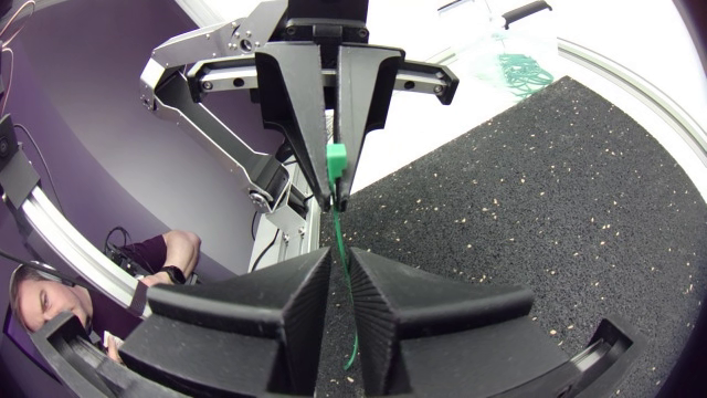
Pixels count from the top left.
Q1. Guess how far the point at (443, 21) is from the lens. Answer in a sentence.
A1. The distance from the camera to the point at (443, 21) is 470 mm.

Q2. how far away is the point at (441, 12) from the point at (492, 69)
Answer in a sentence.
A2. The segment joining the point at (492, 69) and the point at (441, 12) has a length of 219 mm.

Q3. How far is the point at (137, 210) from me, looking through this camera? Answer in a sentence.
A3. The point at (137, 210) appears at a camera distance of 1012 mm.

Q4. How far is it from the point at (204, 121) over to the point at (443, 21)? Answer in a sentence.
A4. As the crow flies, the point at (204, 121) to the point at (443, 21) is 559 mm.

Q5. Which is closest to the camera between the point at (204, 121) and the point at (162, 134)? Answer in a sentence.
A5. Depth-wise, of the point at (204, 121) and the point at (162, 134), the nearer is the point at (204, 121).

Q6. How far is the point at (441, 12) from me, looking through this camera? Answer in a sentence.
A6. The estimated depth of the point at (441, 12) from the camera is 464 mm.

